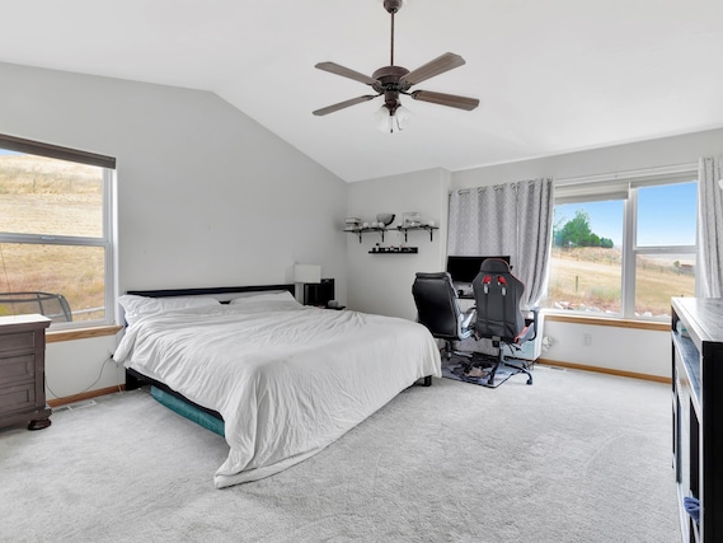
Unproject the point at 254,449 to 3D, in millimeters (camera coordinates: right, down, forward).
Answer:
(-578, 966, 1984)

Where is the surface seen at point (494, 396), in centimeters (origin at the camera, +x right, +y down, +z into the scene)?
(121, 113, 327)

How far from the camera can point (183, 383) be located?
7.88ft

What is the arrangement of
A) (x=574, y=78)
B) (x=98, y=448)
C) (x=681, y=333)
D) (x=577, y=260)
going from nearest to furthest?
(x=681, y=333) < (x=98, y=448) < (x=574, y=78) < (x=577, y=260)

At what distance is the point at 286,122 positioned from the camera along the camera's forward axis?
4.46m

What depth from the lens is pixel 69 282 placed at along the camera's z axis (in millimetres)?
3299

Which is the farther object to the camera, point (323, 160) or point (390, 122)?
point (323, 160)

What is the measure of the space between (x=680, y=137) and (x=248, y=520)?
188 inches

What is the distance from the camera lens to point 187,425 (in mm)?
2658

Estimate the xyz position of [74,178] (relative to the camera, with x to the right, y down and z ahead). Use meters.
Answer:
(-2.57, -0.83, 3.31)

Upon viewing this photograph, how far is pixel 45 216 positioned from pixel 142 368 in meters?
1.59

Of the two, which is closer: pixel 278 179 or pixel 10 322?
pixel 10 322

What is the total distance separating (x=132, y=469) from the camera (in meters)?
2.09

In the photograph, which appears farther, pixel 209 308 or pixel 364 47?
pixel 209 308

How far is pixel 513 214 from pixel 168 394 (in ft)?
13.4

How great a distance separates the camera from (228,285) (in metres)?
4.26

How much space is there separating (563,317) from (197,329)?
12.7 ft

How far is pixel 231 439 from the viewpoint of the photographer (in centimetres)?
197

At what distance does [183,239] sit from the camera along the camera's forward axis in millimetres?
3879

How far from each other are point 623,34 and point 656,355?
119 inches

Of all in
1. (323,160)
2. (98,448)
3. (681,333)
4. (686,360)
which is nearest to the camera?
(686,360)

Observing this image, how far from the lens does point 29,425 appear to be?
2.60 metres

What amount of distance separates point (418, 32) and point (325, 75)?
1.02m
